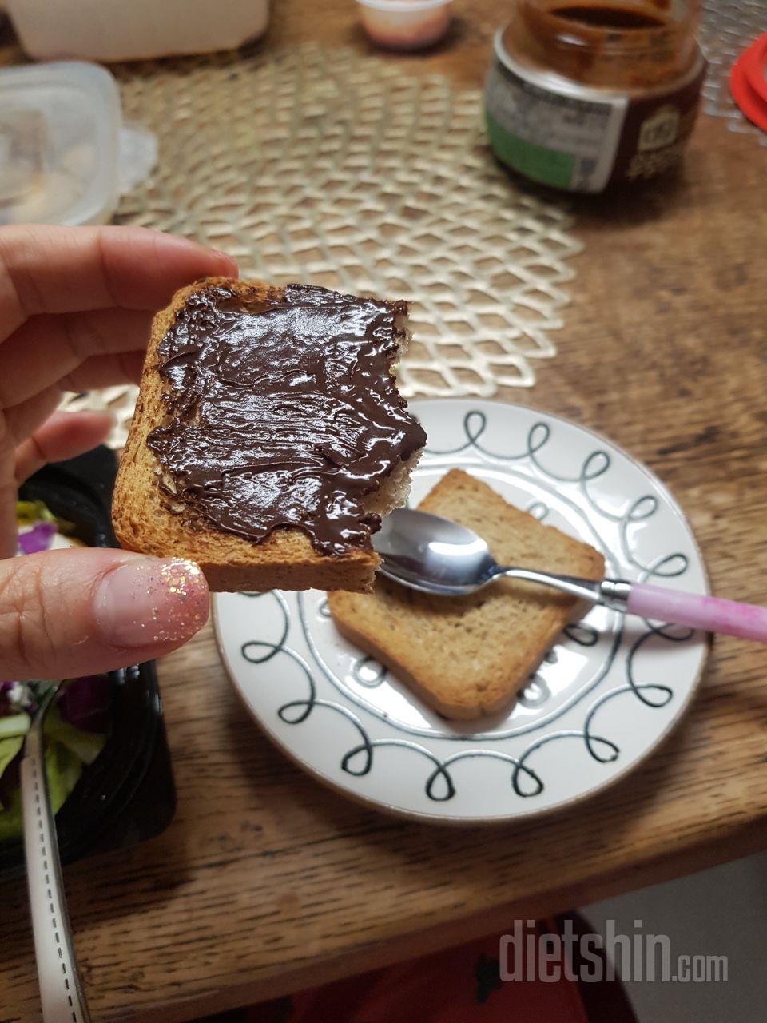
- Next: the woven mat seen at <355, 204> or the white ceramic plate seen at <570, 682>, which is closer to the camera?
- The white ceramic plate is closest.
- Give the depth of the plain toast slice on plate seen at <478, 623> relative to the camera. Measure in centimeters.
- It's about 33.0 cm away.
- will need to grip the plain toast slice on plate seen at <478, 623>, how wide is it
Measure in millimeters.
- That'd be about 66 mm.
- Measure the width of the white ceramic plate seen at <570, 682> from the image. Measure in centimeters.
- I'd put it at 13.3 cm.
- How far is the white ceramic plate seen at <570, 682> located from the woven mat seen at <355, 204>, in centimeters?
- My estimate is 25.7 cm.
